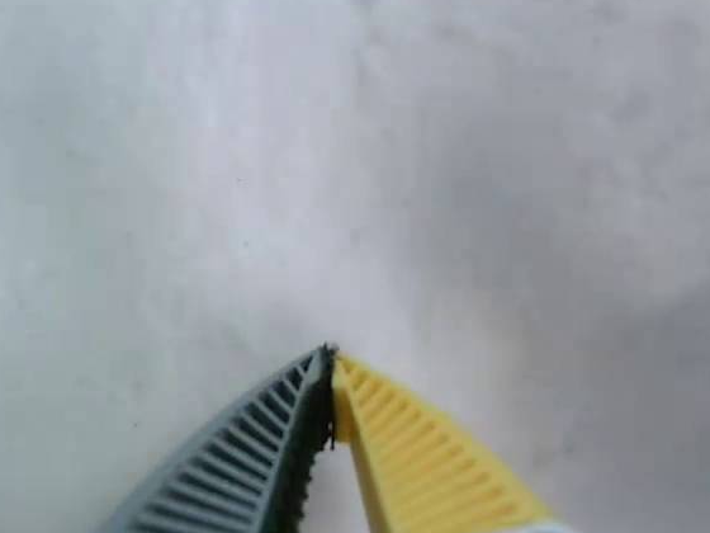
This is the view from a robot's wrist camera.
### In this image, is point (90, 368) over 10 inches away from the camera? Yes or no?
no

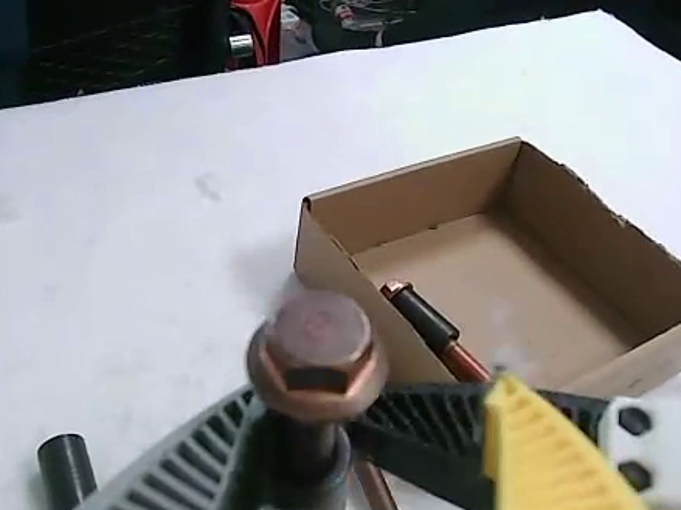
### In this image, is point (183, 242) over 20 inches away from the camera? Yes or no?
no

